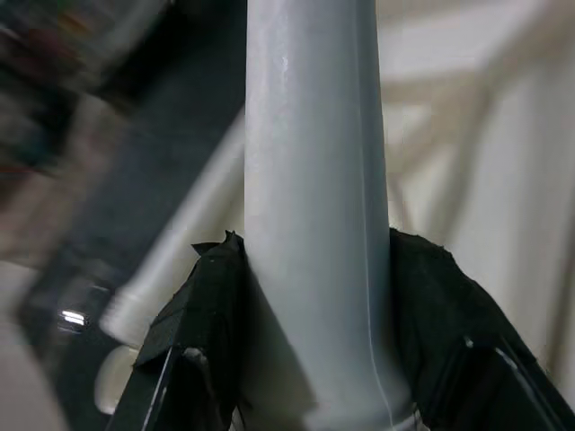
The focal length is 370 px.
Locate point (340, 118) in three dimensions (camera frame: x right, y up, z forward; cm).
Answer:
(1.1, 2.1, 7.9)

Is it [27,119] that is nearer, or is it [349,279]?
[349,279]

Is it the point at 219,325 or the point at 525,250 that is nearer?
the point at 219,325

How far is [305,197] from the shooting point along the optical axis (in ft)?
0.253

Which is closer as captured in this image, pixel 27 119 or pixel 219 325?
pixel 219 325

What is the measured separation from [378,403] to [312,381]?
0.045ft

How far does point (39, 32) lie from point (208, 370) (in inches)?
39.63

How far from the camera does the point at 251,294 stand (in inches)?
3.21

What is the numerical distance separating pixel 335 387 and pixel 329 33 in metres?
0.075

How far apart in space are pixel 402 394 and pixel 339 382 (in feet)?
0.045

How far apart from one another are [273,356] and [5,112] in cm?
109.1

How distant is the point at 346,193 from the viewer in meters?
0.077

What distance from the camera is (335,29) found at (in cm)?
8.2

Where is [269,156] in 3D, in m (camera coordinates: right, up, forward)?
(-0.005, 0.013, 0.082)

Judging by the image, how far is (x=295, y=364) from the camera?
0.241 ft

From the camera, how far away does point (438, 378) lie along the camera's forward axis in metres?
0.062

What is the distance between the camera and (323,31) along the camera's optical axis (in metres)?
0.081

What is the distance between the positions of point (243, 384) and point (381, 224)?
4.6 cm

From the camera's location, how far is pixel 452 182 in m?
0.245

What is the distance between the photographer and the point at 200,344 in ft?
0.199

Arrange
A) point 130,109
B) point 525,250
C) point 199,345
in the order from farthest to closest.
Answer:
point 130,109 > point 525,250 > point 199,345

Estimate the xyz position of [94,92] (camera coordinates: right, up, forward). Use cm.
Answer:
(-47.3, 30.0, 86.8)

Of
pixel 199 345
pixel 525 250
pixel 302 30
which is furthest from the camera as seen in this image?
pixel 525 250
